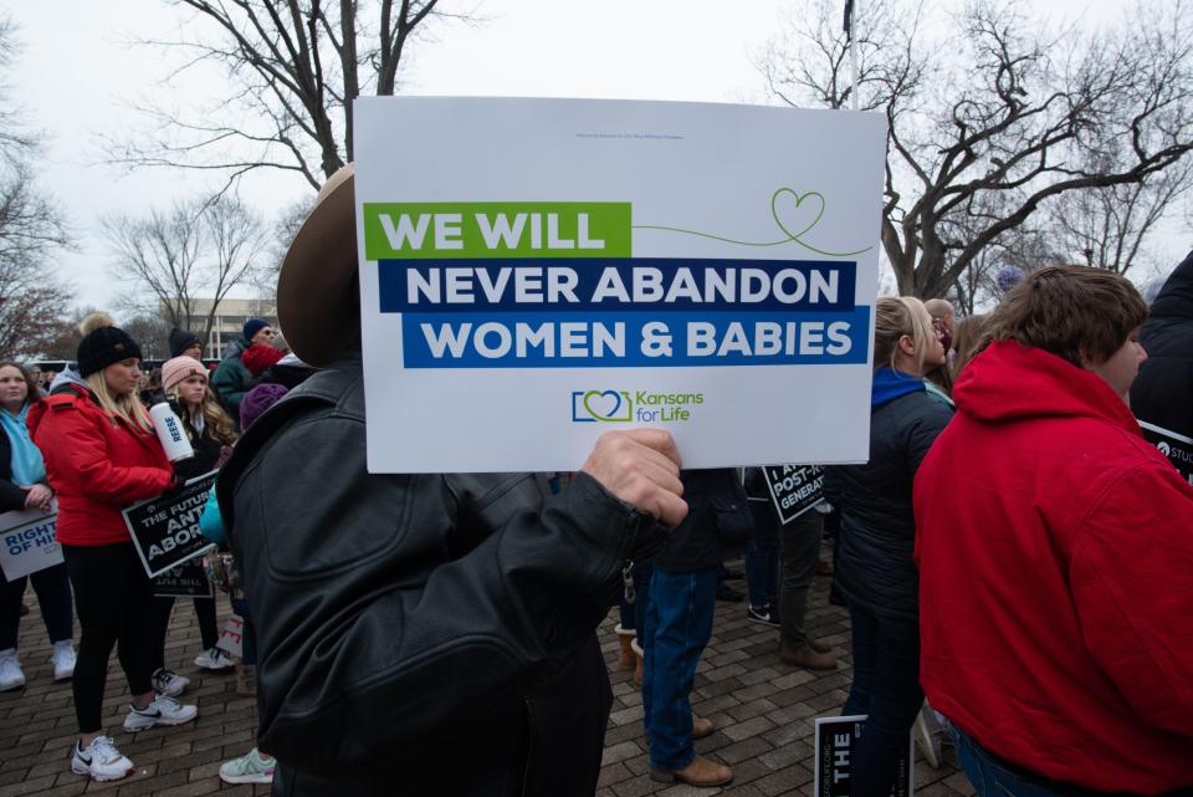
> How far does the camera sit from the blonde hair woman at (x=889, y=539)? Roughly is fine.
2.1 m
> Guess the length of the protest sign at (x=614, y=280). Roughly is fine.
0.6 m
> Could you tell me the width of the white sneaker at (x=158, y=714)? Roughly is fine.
0.1 m
